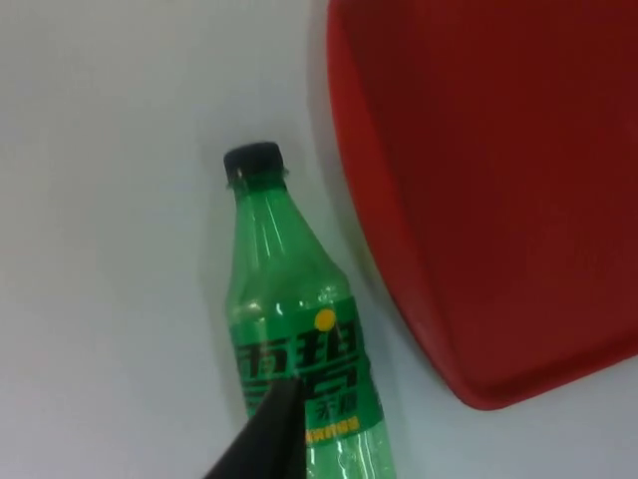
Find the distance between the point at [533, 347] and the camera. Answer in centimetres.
It's about 35.1 cm away.
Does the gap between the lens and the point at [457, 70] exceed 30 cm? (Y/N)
Y
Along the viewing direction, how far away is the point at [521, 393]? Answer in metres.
The point at [521, 393] sits about 0.342 m away.
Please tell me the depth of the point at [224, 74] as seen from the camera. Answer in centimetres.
The point at [224, 74] sits about 34.1 cm away.
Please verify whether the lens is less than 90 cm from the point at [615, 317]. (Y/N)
Y
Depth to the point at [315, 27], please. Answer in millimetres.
Maybe 356 mm.
